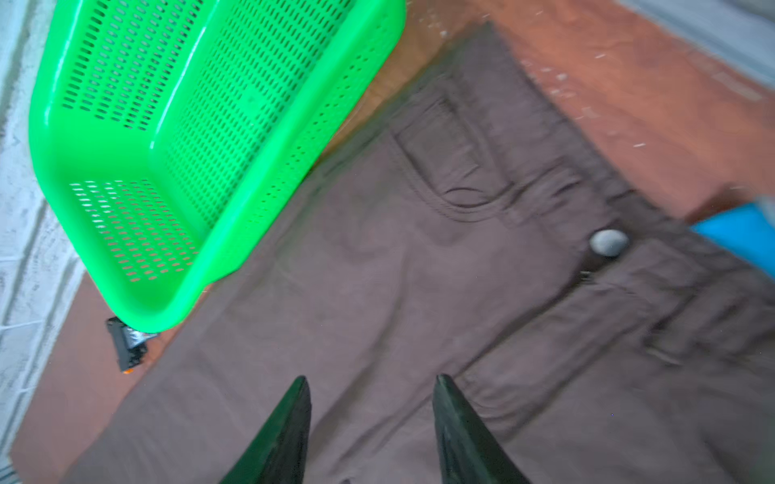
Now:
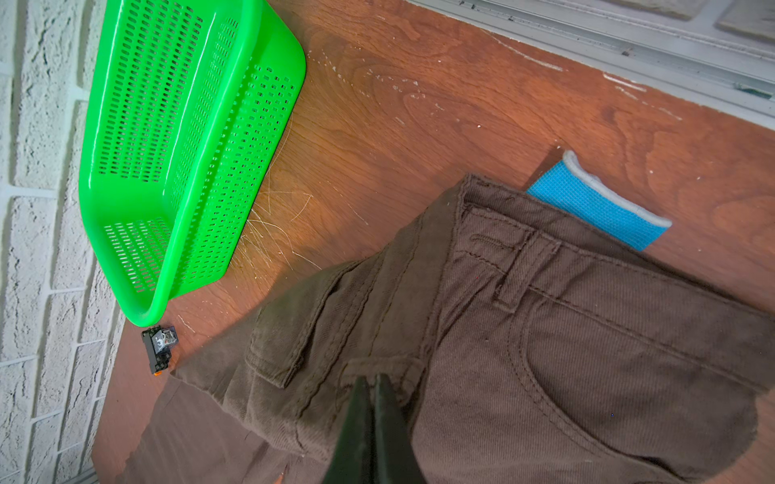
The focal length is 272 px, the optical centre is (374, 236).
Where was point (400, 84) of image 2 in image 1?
[538, 73]
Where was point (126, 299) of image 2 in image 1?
[114, 289]
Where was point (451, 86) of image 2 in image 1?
[609, 91]
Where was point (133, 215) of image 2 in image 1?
[109, 171]
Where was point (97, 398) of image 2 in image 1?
[23, 390]
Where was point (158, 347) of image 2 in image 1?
[132, 341]
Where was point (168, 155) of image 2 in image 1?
[164, 98]
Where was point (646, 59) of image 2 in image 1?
out of view
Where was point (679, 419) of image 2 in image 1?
out of view
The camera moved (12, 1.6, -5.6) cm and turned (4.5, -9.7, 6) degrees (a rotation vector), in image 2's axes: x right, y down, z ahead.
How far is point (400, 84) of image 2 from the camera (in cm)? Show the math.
Same point in image 1: (538, 73)
Lens distortion: small, but non-square pixels can throw off triangulation
Depth ~ 24.4 cm
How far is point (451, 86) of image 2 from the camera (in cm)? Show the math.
Same point in image 1: (609, 91)
Lens distortion: small, but non-square pixels can throw off triangulation
Depth ~ 22.2 cm
